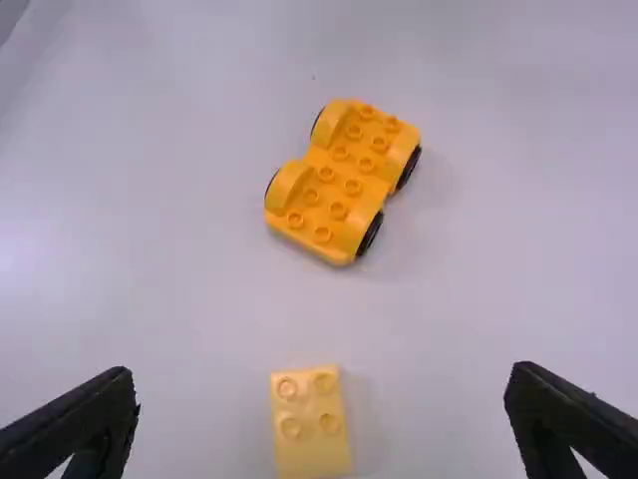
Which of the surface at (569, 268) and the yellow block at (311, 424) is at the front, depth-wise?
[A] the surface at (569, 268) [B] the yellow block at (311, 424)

B

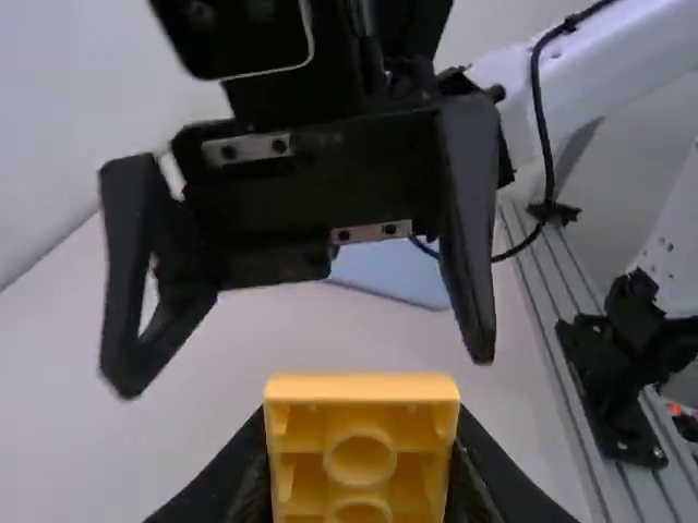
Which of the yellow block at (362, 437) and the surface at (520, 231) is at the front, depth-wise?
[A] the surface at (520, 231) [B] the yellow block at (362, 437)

B

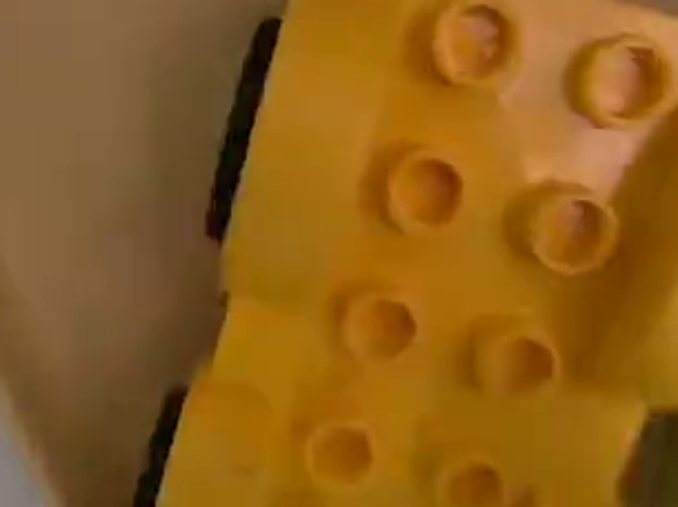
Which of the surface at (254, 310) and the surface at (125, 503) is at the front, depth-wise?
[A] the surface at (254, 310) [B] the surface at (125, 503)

A

